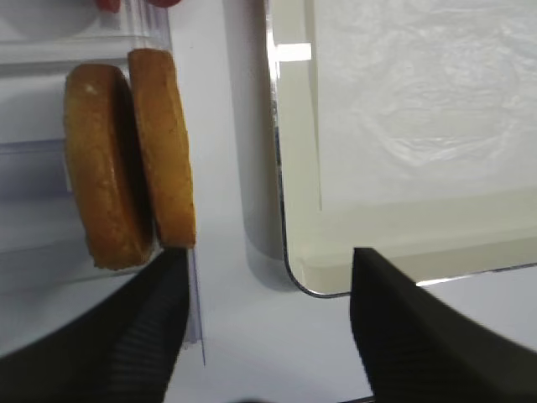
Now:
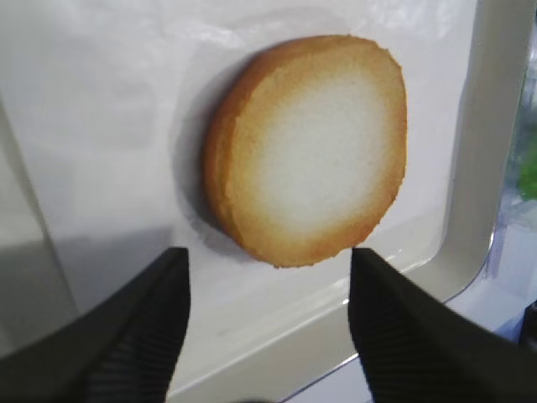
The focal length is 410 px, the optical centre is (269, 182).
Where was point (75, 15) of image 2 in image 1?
[348, 20]
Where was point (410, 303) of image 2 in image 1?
on the gripper
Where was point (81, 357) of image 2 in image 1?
on the gripper
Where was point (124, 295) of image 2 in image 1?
on the gripper
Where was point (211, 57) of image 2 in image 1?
[406, 45]
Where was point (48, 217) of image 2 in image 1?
[317, 116]
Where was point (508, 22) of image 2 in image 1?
out of view
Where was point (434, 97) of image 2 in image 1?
out of view
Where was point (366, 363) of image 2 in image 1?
on the gripper
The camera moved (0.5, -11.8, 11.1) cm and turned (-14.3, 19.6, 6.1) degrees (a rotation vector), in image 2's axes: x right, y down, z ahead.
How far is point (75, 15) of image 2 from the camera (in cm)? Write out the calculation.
In image 1: (348, 20)
Lens distortion: small
Without the rotation = (348, 20) rotated by (14.3, -19.6, -6.1) degrees = (180, -116)
Shift in y = -116 - 15 = -131 px
Pixels from centre = -116 - 182 = -298 px
Depth = (focal length * move down - pixels from centre * move ahead) / shift = (410 * (-11.8) - (-298) * 11.1) / (-131) = (-4838 - (-3307.8)) / (-131) = -1530.2 / (-131) = 11.7 cm
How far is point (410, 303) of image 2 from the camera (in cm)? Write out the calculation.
In image 1: it moves with the camera, so can't triangulate
Depth: about 8.5 cm
